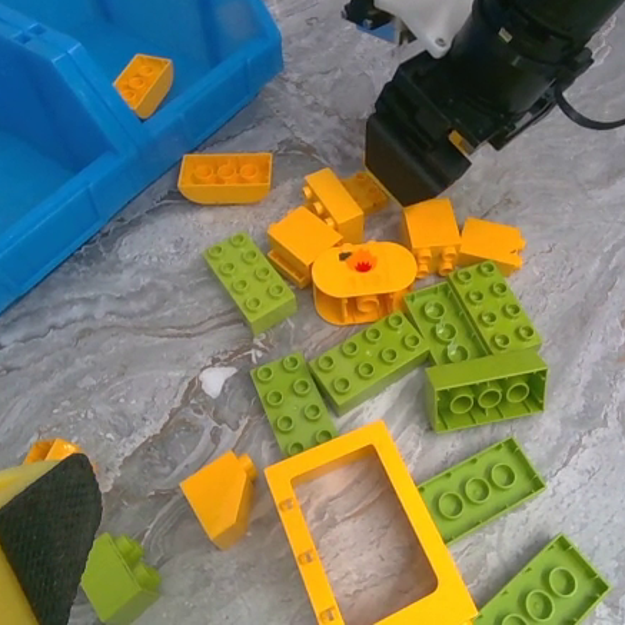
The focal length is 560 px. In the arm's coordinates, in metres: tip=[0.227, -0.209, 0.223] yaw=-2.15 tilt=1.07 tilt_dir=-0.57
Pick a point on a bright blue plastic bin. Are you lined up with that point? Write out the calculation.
Bright blue plastic bin: pixel (22, 149)
Spot straight below the gripper: (370, 615)
Offset right in the image ≈ -0.268 m
Offset up in the image ≈ 0.307 m
Image right, in the arm's axes = (cos(yaw), sin(yaw)) = (cos(-2.15), sin(-2.15)) = (-0.547, -0.837)
Image up, in the arm's axes = (-sin(yaw), cos(yaw)) = (0.837, -0.547)
Move = offset right * image right + offset up * image up = -0.268 * (-0.547, -0.837) + 0.307 * (0.837, -0.547) = (0.404, 0.056) m
Goal = tip + move = (0.227, -0.209) + (0.404, 0.056) = (0.631, -0.153) m
Distance to move = sqrt(0.404^2 + 0.056^2) = 0.408 m
Lined up (within 0.02 m)? 0.408 >= 0.02, so no
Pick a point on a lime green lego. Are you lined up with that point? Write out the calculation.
Lime green lego: pixel (288, 392)
Spot straight below the gripper: (370, 615)
Offset right in the image ≈ -0.045 m
Offset up in the image ≈ 0.108 m
Image right, in the arm's axes = (cos(yaw), sin(yaw)) = (cos(-2.15), sin(-2.15)) = (-0.547, -0.837)
Image up, in the arm's axes = (-sin(yaw), cos(yaw)) = (0.837, -0.547)
Move = offset right * image right + offset up * image up = -0.045 * (-0.547, -0.837) + 0.108 * (0.837, -0.547) = (0.115, -0.021) m
Goal = tip + move = (0.227, -0.209) + (0.115, -0.021) = (0.342, -0.230) m
Distance to move = sqrt(0.115^2 + (-0.021)^2) = 0.117 m
Lined up (within 0.02 m)? 0.117 >= 0.02, so no
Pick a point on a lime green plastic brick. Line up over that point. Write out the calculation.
Lime green plastic brick: pixel (266, 302)
Spot straight below the gripper: (370, 615)
Offset right in the image ≈ -0.061 m
Offset up in the image ≈ 0.162 m
Image right, in the arm's axes = (cos(yaw), sin(yaw)) = (cos(-2.15), sin(-2.15)) = (-0.547, -0.837)
Image up, in the arm's axes = (-sin(yaw), cos(yaw)) = (0.837, -0.547)
Move = offset right * image right + offset up * image up = -0.061 * (-0.547, -0.837) + 0.162 * (0.837, -0.547) = (0.169, -0.038) m
Goal = tip + move = (0.227, -0.209) + (0.169, -0.038) = (0.396, -0.247) m
Distance to move = sqrt(0.169^2 + (-0.038)^2) = 0.173 m
Lined up before moving (within 0.02 m)? 0.173 >= 0.02, so no
